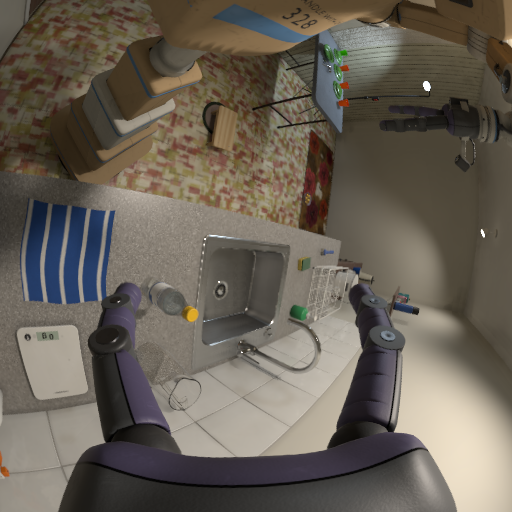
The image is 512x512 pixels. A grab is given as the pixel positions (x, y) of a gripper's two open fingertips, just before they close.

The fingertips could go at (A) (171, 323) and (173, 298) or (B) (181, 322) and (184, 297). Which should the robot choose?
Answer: B

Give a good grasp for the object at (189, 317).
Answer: [[178, 320], [190, 300]]

